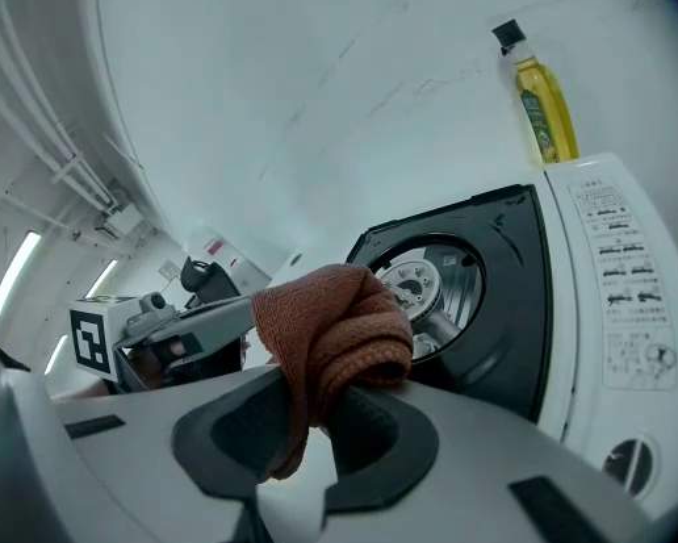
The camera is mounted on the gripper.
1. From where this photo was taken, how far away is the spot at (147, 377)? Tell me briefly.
The depth is 11.6 cm.
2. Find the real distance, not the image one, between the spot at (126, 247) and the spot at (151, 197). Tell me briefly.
About 274.4 cm apart.
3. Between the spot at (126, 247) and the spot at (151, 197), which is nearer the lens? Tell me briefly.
The spot at (151, 197) is nearer the lens.
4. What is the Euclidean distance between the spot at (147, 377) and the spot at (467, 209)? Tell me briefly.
Just about 34.1 cm.
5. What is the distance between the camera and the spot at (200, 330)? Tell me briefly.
I'd say 13.3 cm.
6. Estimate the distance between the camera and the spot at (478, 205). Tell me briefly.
16.9 cm or so.
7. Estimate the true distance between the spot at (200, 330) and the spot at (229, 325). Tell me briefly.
Around 2.5 cm, point to point.
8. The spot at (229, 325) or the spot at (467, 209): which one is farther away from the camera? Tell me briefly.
Farther: the spot at (467, 209)
